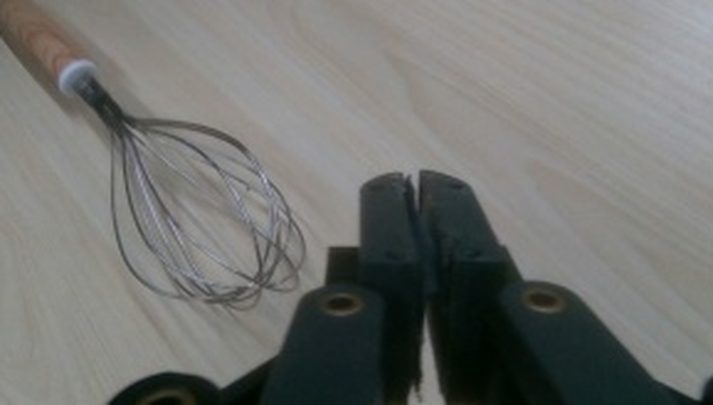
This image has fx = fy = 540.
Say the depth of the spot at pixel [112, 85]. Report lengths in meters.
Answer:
0.260 meters
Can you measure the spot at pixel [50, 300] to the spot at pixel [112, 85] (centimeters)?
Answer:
10.7 centimeters
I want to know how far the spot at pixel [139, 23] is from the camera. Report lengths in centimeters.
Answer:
27.9 centimeters
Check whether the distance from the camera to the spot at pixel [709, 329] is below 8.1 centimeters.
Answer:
no
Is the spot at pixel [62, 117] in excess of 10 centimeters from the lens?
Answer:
yes
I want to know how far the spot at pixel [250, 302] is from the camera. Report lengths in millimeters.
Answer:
203 millimeters
